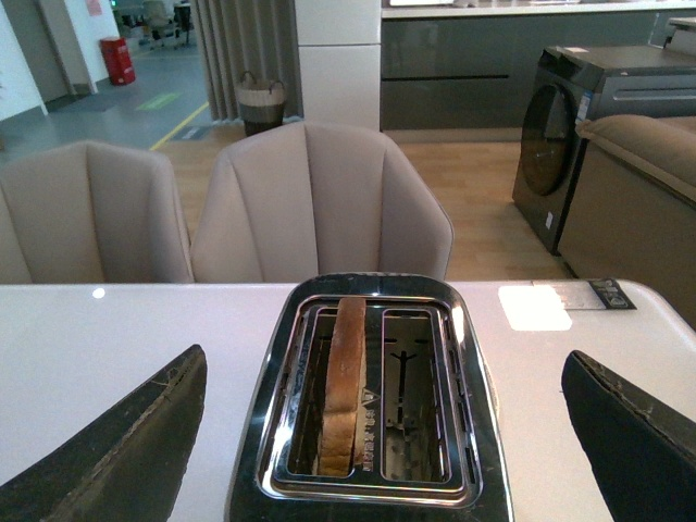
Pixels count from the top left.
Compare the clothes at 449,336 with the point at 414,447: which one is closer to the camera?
I'd need a view that shows the clothes, and this one doesn't.
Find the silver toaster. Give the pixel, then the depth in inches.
467,436, 10.0 inches
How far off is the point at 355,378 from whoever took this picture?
~9.5 inches
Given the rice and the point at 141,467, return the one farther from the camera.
I can't spot any rice.
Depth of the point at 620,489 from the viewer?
~3.2 inches
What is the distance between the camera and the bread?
~9.5 inches
